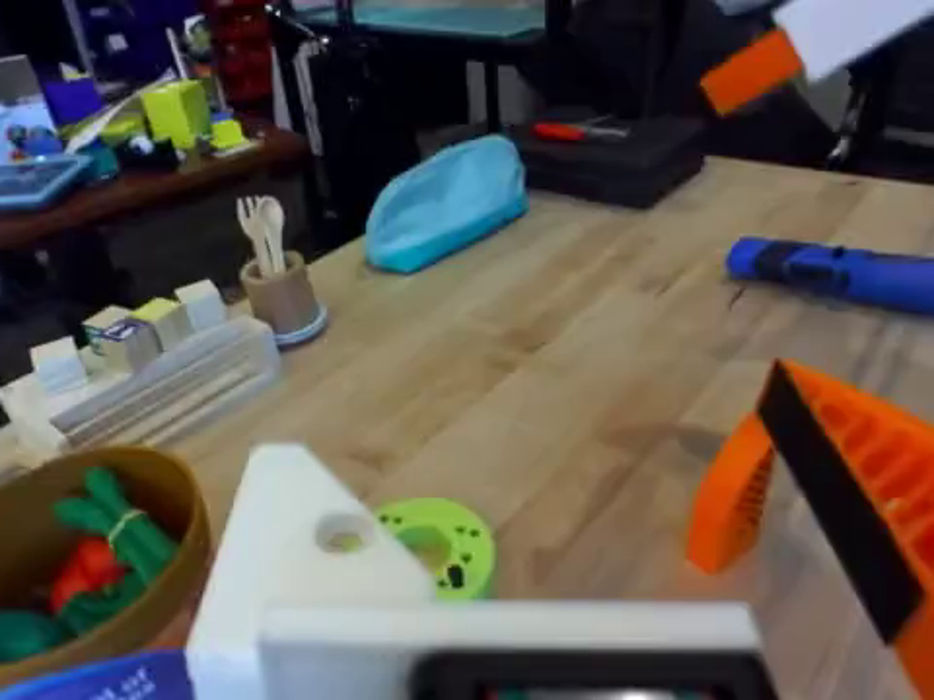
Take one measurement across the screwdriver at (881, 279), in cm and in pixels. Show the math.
Actual size ≈ 4.5 cm
Edge pixels: (876, 306), (886, 253)
Apparent size = sqrt((886 - 876)^2 + (306 - 253)^2) = 54 px
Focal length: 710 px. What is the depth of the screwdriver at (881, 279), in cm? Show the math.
Depth = focal length * actual size / apparent size = 710 * 4.5 / 54 = 59.2 cm
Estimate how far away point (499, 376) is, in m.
0.581
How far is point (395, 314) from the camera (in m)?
0.685
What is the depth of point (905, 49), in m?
1.465
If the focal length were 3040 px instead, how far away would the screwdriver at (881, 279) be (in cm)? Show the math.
Depth = focal length * actual size / apparent size = 3040 * 4.5 / 54 = 253.3 cm
